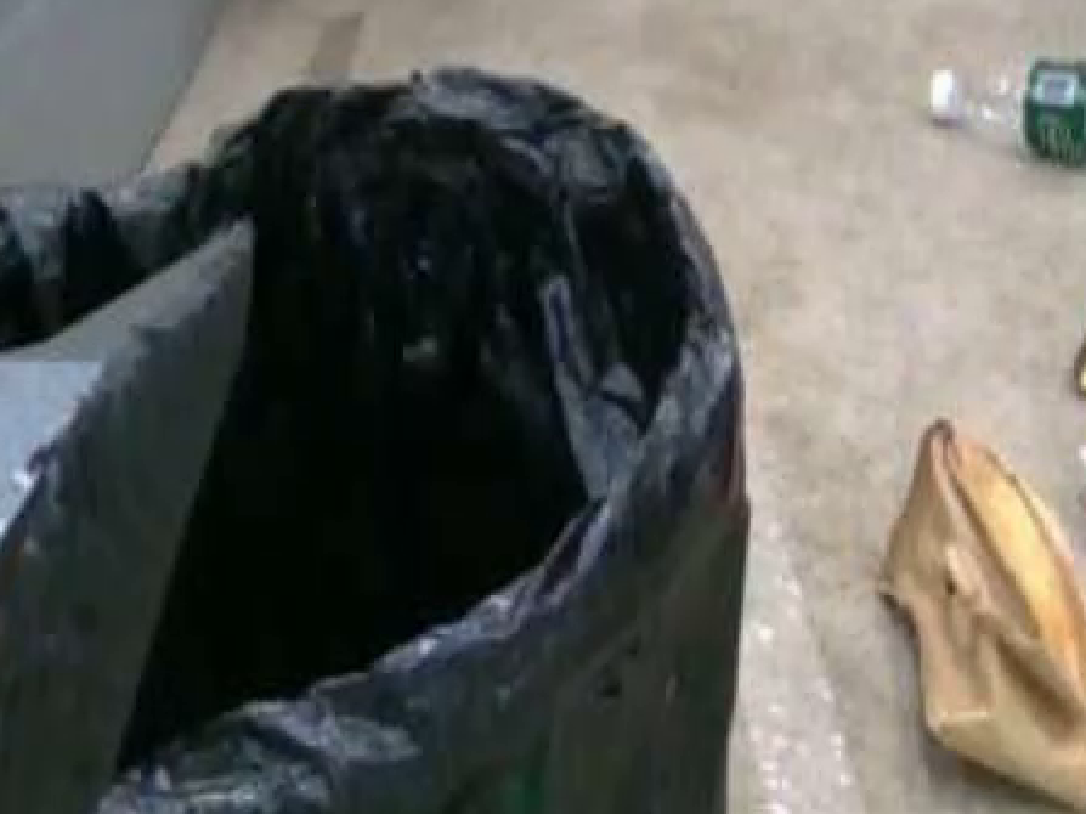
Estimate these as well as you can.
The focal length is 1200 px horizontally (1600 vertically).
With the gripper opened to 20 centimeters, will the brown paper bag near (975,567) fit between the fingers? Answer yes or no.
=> yes
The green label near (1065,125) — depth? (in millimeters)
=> Approximately 1025 millimeters.
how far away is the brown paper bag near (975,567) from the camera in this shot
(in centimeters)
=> The camera is 61.3 centimeters from the brown paper bag near (975,567).
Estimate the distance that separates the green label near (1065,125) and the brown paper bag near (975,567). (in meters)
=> My estimate is 0.510 meters.
